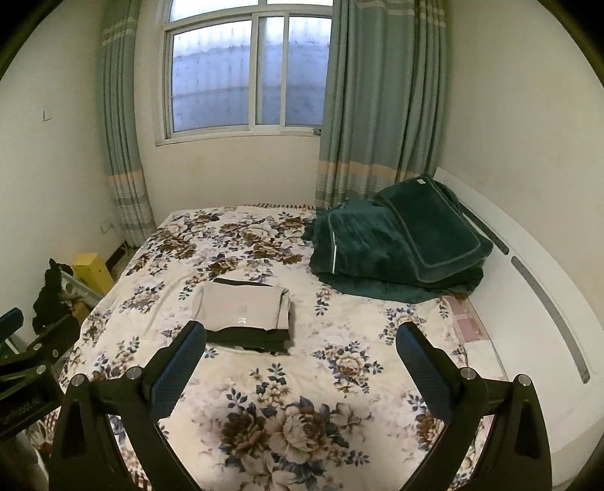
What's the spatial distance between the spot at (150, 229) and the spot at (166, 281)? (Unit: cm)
147
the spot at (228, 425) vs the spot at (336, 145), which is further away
spot at (336, 145)
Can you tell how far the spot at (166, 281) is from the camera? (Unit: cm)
97
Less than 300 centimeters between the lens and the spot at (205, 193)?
yes
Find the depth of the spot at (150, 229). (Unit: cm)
208
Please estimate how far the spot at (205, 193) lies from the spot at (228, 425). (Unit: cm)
187
